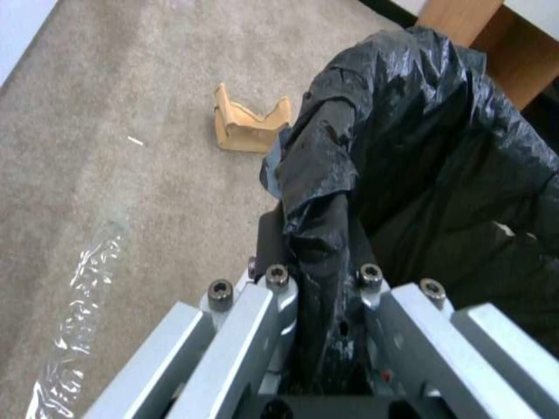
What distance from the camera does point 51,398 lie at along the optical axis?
1.083ft

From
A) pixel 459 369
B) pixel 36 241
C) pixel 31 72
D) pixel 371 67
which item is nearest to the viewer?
pixel 459 369

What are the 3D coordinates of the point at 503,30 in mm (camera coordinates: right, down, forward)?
(970, -580, 1224)

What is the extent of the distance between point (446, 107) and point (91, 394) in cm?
43.2

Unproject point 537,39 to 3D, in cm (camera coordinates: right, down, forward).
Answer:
(100.5, -49.6, 110.5)

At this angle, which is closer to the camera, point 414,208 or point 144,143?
point 414,208

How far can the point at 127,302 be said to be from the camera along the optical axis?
0.401 m

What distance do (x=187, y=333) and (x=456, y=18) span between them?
127.0 cm

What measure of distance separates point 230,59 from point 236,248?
39.3cm

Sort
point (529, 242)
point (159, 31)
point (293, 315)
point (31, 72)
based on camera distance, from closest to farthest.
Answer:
point (293, 315)
point (529, 242)
point (31, 72)
point (159, 31)

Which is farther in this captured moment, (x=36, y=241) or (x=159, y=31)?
(x=159, y=31)

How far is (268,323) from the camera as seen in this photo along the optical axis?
83 millimetres

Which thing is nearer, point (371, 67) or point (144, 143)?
point (371, 67)

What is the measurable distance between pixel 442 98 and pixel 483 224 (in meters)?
0.090

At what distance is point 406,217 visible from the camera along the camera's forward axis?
20.4 centimetres

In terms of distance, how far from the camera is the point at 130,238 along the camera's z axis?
0.439 m

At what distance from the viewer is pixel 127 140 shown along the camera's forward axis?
506mm

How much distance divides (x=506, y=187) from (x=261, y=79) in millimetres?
616

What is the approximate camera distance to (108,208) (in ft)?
1.462

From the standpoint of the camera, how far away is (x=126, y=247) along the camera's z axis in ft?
1.414

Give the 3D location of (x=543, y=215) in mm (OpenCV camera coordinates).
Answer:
(174, 3, 186)

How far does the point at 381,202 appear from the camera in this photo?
0.641 ft

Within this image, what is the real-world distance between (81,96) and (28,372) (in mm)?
350
